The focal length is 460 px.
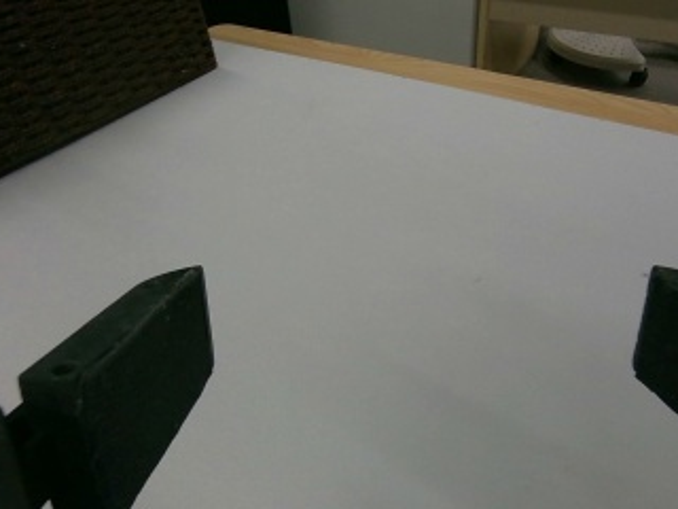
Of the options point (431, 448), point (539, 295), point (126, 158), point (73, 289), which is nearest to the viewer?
point (431, 448)

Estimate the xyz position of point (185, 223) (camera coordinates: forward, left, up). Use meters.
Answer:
(0.341, 0.109, 0.022)

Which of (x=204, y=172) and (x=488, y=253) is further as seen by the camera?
(x=204, y=172)

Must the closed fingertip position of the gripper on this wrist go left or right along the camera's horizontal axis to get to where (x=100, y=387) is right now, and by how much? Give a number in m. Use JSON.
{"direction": "left", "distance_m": 0.050}

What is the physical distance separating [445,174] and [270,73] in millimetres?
280

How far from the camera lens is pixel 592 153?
33.6 cm

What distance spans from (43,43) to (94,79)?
0.154 feet

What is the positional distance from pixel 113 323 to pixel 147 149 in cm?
39.7

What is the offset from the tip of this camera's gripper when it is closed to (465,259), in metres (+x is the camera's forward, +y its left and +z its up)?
(0.165, -0.058, 0.003)

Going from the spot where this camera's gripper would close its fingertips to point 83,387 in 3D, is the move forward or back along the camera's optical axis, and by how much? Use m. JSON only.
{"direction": "back", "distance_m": 0.051}

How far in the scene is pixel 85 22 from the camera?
16.83 inches

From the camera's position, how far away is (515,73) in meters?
1.72

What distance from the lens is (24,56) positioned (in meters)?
0.40

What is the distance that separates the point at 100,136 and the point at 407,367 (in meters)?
0.39

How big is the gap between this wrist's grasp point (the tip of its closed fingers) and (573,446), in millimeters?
134

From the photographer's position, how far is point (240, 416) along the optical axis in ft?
0.73

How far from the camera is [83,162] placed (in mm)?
426

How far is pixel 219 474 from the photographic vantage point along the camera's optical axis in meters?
0.21

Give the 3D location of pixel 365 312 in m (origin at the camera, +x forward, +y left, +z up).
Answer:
(0.258, -0.016, -0.033)

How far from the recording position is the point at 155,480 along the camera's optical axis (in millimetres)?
208

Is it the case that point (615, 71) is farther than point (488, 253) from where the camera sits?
Yes

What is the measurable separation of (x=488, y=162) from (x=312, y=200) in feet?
0.45

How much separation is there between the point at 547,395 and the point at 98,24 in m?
0.48

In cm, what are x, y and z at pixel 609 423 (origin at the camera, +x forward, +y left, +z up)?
(19.2, -11.9, -7.4)

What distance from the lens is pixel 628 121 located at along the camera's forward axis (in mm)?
391

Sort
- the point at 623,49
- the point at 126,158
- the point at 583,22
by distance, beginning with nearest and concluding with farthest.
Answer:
the point at 126,158 < the point at 583,22 < the point at 623,49

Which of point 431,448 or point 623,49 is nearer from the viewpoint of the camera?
point 431,448
